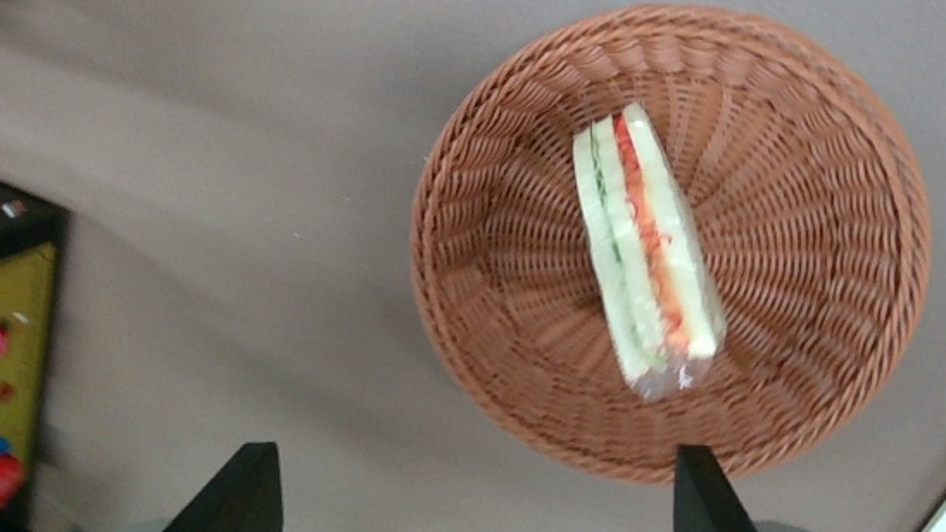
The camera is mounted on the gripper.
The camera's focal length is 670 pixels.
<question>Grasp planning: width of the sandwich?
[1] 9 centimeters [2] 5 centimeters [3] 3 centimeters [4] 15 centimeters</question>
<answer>[2]</answer>
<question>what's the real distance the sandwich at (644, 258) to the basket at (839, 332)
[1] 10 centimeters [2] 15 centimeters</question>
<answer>[2]</answer>
